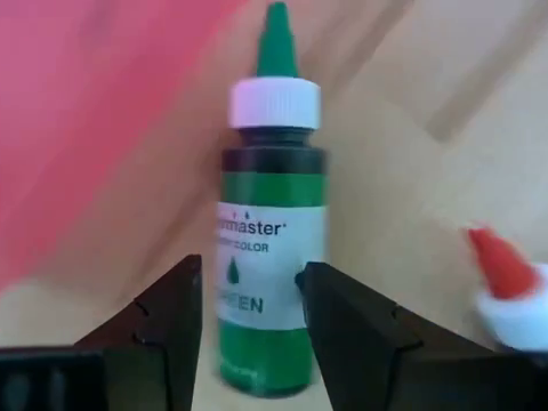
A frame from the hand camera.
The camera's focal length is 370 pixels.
Q1. Operator question: how far should I jog the arm left/right and up/down to center on the green food coloring bottle @ (x=268, y=247)? I need it in cm. Return JSON. Count left and up as positive.
A1. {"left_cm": -0.3, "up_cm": 0.9}

Q2. For alignment with the red-tipped bottle @ (x=520, y=299), what lateral step should the arm take? I need it in cm. Return JSON. Positive means left.
A2. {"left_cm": -8.3}

Q3. Relative to the claw's center line in the wrist camera, how far up or down is the red-tipped bottle @ (x=520, y=299)? I need it in cm. Return JSON. Use signs: + is up.
A3. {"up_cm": -1.1}

